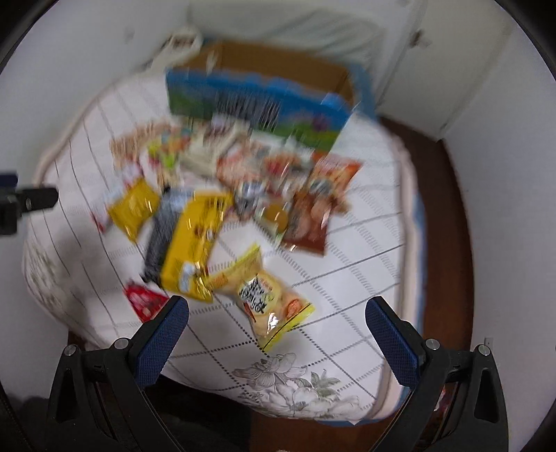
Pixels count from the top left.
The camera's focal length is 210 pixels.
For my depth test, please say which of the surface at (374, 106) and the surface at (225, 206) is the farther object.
the surface at (374, 106)

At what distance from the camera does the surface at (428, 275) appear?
1131 millimetres

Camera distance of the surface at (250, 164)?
343 millimetres

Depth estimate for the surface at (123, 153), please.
315 millimetres

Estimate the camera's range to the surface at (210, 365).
225 millimetres

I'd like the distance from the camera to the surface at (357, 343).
254 millimetres

